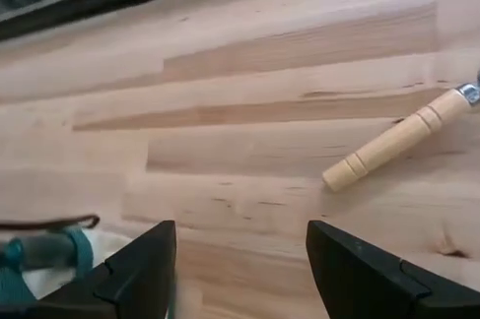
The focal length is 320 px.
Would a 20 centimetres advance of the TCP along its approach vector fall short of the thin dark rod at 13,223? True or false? true
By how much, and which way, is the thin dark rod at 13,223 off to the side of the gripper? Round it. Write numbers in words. left twenty-six centimetres
